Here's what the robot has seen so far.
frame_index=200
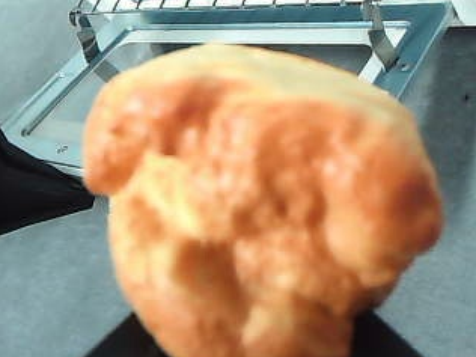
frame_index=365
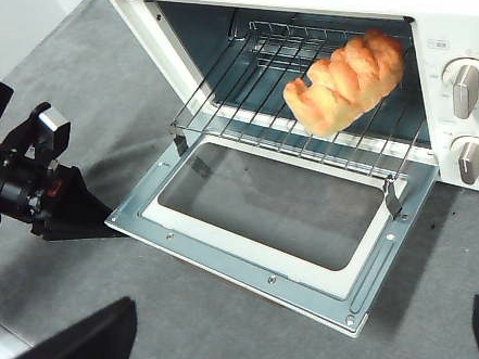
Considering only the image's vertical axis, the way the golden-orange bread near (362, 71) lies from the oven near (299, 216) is up.
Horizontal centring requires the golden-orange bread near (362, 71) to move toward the left.
